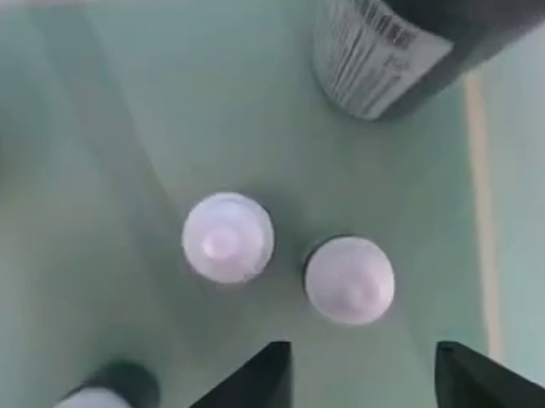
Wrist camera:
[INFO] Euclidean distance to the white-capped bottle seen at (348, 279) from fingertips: 2 cm
